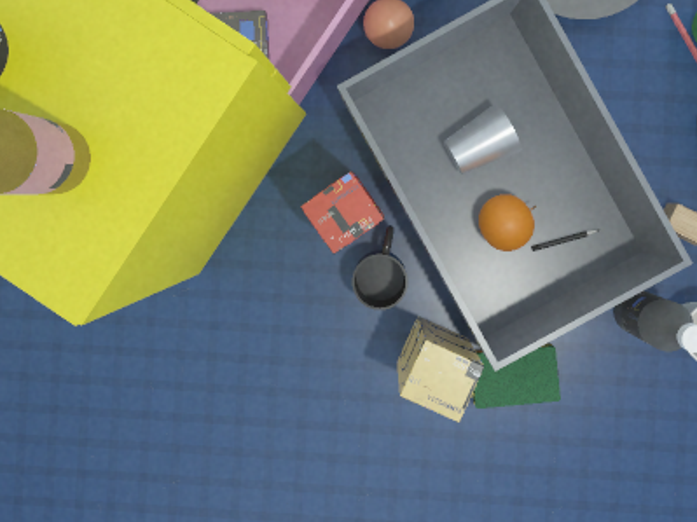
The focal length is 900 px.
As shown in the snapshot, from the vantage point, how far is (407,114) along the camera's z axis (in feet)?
3.93

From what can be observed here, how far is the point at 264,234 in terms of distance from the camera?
1.22 metres

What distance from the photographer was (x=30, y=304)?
1241 mm

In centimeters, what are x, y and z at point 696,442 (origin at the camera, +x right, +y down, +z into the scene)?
(46.8, 24.3, 122.1)

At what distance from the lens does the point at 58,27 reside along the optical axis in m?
0.73

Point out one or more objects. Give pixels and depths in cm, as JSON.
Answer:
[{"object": "cup", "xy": [483, 140], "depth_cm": 113.3}, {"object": "ball", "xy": [388, 23], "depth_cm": 112.9}]

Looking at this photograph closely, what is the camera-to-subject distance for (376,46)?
119.7 cm

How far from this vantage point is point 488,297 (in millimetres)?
1214

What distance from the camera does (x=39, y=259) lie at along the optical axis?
0.75 m

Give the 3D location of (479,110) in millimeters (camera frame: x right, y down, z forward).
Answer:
(176, -202, 1195)

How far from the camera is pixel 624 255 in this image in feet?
3.94
